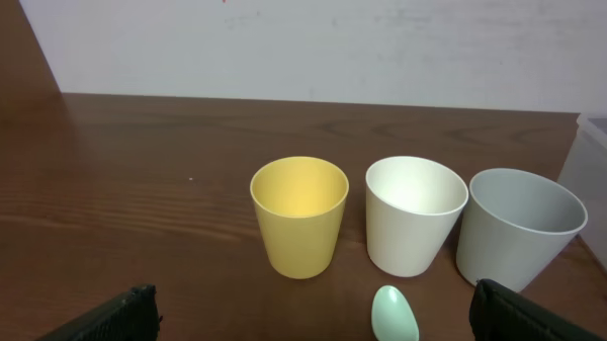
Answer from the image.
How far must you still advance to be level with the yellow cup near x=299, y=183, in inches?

7.6 in.

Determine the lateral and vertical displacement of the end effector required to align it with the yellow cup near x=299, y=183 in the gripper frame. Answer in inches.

0.3 in left and 2.3 in down.

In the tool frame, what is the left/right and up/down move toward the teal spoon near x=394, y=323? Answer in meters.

0.064 m right and 0.125 m down.

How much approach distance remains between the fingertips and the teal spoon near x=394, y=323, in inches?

3.9 in.

